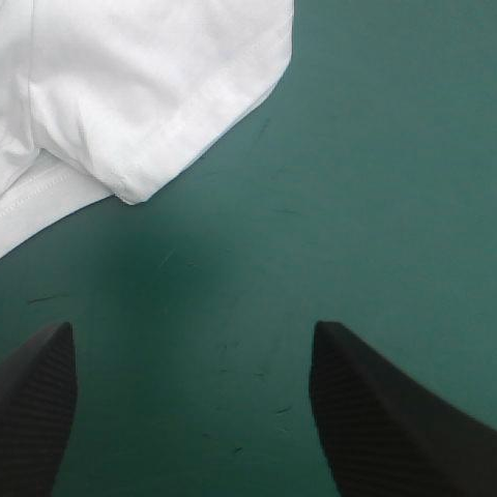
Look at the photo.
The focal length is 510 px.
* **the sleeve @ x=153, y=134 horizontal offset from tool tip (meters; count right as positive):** -0.017
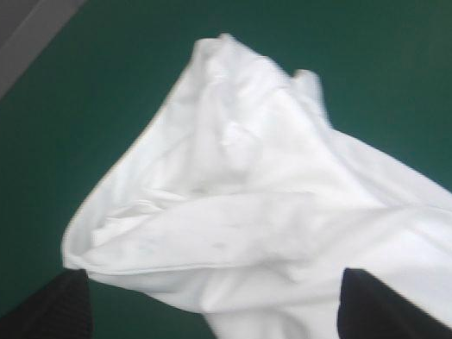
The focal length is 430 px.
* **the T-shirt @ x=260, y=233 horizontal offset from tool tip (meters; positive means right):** 0.033
